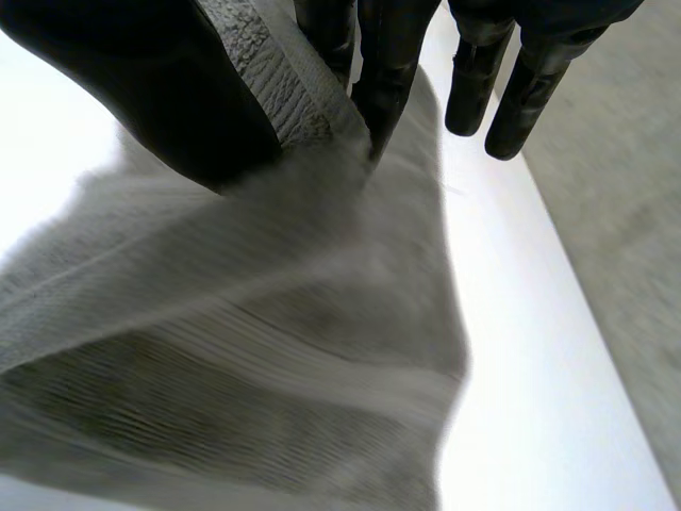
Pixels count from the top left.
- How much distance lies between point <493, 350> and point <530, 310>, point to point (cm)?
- Around 11 cm.
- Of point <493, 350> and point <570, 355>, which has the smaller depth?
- Point <493, 350>.
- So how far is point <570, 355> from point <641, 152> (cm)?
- Around 31 cm.
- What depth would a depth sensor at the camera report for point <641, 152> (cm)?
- Around 59 cm.
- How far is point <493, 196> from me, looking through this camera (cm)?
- Around 59 cm.
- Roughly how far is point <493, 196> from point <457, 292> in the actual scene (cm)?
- Around 22 cm.
